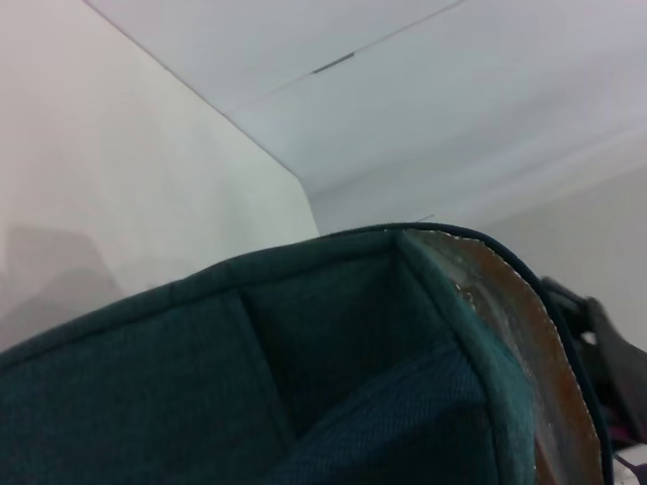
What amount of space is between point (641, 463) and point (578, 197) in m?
0.679

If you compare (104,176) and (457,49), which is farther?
(457,49)

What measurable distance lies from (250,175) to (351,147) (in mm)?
205

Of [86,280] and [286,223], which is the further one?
[286,223]

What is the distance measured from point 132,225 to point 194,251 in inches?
3.04

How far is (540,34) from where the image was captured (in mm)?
662

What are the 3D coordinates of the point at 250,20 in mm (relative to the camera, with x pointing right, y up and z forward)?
(-52, 177, 488)

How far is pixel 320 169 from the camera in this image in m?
0.840

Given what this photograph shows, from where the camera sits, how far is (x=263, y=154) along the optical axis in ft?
2.345

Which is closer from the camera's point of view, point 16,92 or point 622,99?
point 16,92

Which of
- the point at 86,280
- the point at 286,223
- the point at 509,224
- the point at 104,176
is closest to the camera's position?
the point at 86,280

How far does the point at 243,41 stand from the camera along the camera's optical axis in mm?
512

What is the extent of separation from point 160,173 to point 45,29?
0.116 m

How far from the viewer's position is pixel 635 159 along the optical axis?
1385 mm

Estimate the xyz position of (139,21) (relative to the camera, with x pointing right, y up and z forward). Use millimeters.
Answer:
(-129, 163, 452)

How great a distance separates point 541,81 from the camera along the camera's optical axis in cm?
78.4

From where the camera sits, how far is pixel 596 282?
1517mm

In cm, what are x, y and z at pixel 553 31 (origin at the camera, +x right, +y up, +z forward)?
(25.3, 22.9, 66.6)

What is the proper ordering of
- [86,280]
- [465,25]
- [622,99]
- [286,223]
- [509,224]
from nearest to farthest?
1. [86,280]
2. [465,25]
3. [286,223]
4. [622,99]
5. [509,224]

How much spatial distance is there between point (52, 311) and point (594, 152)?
1162 mm

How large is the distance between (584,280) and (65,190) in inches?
56.84

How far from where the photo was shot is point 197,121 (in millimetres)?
547

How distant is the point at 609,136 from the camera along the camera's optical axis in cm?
113.5
